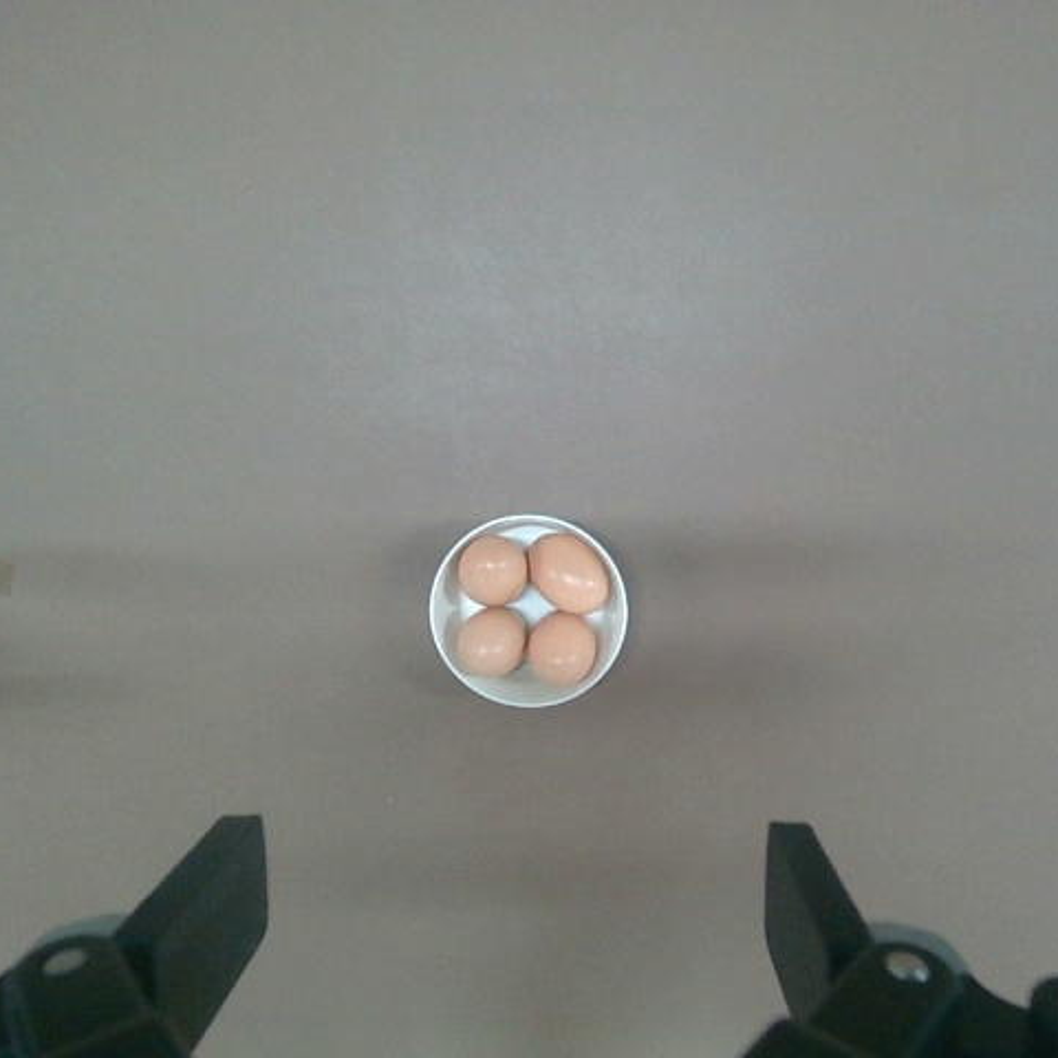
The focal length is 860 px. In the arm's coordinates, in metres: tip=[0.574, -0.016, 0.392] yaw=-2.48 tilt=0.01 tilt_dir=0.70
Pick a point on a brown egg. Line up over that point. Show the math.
Brown egg: pixel (567, 571)
Going straight down, the gripper lands at: (563, 563)
Offset right in the picture ≈ 0.003 m
Offset up in the picture ≈ -0.006 m
Picture right, in the arm's axes = (cos(yaw), sin(yaw)) = (cos(-2.48), sin(-2.48)) = (-0.789, -0.614)
Picture up, in the arm's axes = (-sin(yaw), cos(yaw)) = (0.614, -0.789)
Move = offset right · picture right + offset up · picture up = 0.003 · (-0.789, -0.614) + (-0.006) · (0.614, -0.789) = (-0.006, 0.003) m
Target = tip + move = (0.574, -0.016) + (-0.006, 0.003) = (0.568, -0.013) m
Length of the move = √((-0.006)² + 0.003²) = 0.007 m
Lined up to begin with (within 0.02 m)? 0.007 < 0.02, so yes
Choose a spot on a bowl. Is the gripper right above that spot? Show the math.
Bowl: pixel (519, 688)
Going straight down, the gripper lands at: (563, 563)
Offset right in the picture ≈ -0.028 m
Offset up in the picture ≈ -0.078 m
Picture right, in the arm's axes = (cos(yaw), sin(yaw)) = (cos(-2.48), sin(-2.48)) = (-0.789, -0.614)
Picture up, in the arm's axes = (-sin(yaw), cos(yaw)) = (0.614, -0.789)
Move = offset right · picture right + offset up · picture up = -0.028 · (-0.789, -0.614) + (-0.078) · (0.614, -0.789) = (-0.026, 0.079) m
Target = tip + move = (0.574, -0.016) + (-0.026, 0.079) = (0.548, 0.063) m
Length of the move = √((-0.026)² + 0.079²) = 0.083 m
Lined up (within 0.02 m)? 0.083 ≥ 0.02, so no
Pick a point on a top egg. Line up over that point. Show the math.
Top egg: pixel (494, 560)
Going straight down, the gripper lands at: (563, 563)
Offset right in the picture ≈ -0.040 m
Offset up in the picture ≈ 0.002 m
Picture right, in the arm's axes = (cos(yaw), sin(yaw)) = (cos(-2.48), sin(-2.48)) = (-0.789, -0.614)
Picture up, in the arm's axes = (-sin(yaw), cos(yaw)) = (0.614, -0.789)
Move = offset right · picture right + offset up · picture up = -0.040 · (-0.789, -0.614) + 0.002 · (0.614, -0.789) = (0.033, 0.023) m
Target = tip + move = (0.574, -0.016) + (0.033, 0.023) = (0.607, 0.007) m
Length of the move = √(0.033² + 0.023²) = 0.040 m
Lined up to begin with (within 0.02 m)? 0.040 ≥ 0.02, so no
